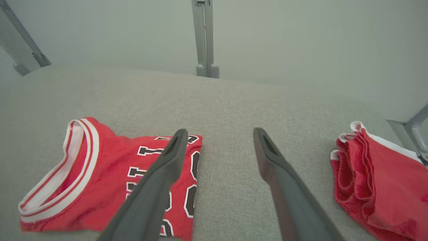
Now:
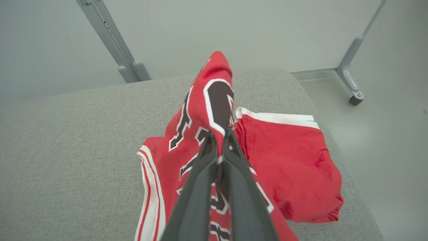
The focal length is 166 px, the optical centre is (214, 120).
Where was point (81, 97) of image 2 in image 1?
[178, 78]
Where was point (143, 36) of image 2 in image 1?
[230, 44]
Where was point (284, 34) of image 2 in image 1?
[365, 75]
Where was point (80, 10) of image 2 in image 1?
[190, 9]
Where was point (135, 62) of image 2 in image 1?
[213, 64]
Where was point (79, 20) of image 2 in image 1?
[185, 17]
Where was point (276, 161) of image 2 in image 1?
[394, 181]
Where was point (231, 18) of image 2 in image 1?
[318, 47]
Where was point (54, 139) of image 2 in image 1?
[156, 103]
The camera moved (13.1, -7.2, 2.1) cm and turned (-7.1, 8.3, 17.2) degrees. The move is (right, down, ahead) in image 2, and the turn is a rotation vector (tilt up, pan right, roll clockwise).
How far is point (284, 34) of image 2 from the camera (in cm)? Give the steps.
In image 1: (365, 75)
Lens distortion: too large to triangulate
Depth ≈ 64.7 cm
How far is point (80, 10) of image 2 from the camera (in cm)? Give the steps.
In image 1: (190, 9)
Lens distortion: too large to triangulate
Depth ≈ 50.4 cm
